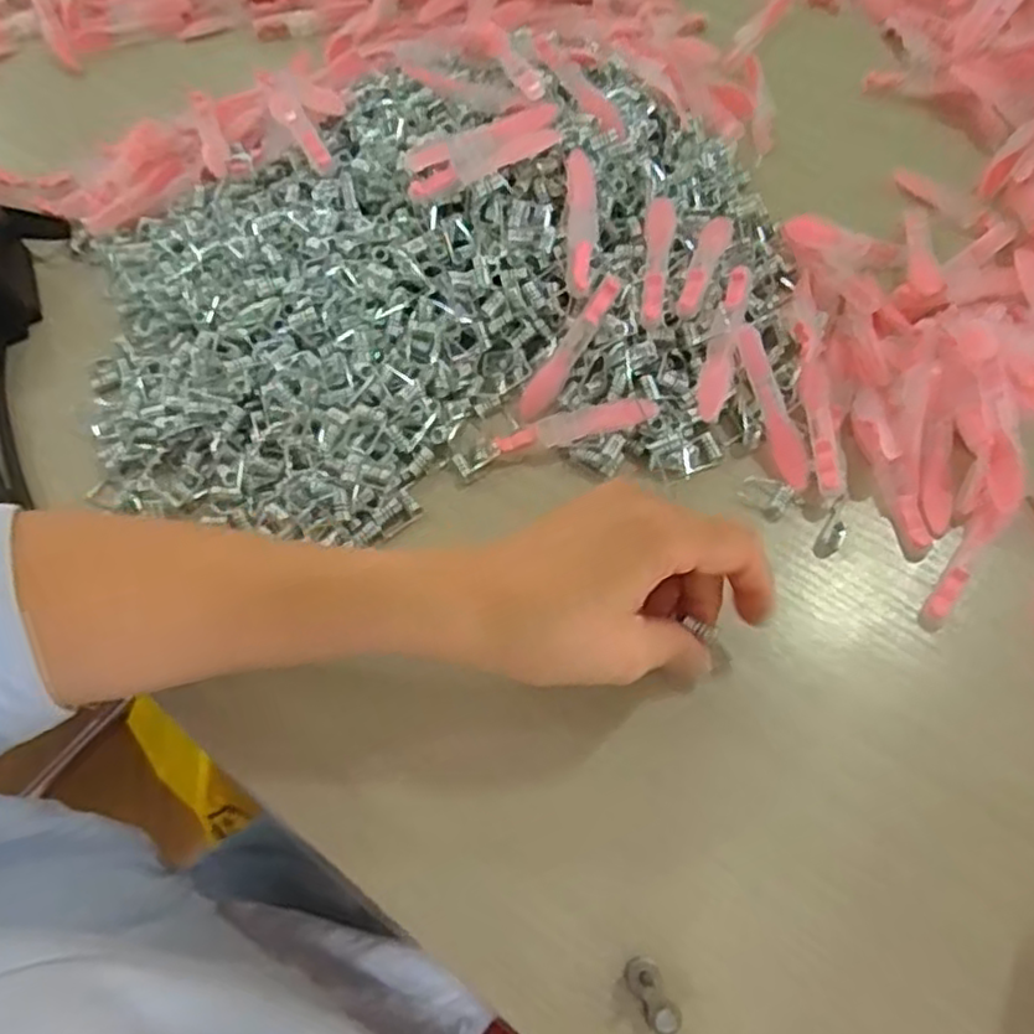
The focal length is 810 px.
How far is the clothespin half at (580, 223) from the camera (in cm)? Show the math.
Opposite edges: (580, 149), (583, 297)
Actual span ≈ 7.2 cm
Span in pixels = √((583 - 580)² + (297 - 149)²) = 148 px
Depth = focal length × actual span / span in pixels = 810 × 7.2 / 148 = 39.4 cm
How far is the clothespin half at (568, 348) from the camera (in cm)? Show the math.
Opposite edges: (618, 278), (521, 421)
Actual span ≈ 8.4 cm
Span in pixels = √((618 - 521)² + (421 - 278)²) = 173 px
Depth = focal length × actual span / span in pixels = 810 × 8.4 / 173 = 39.3 cm
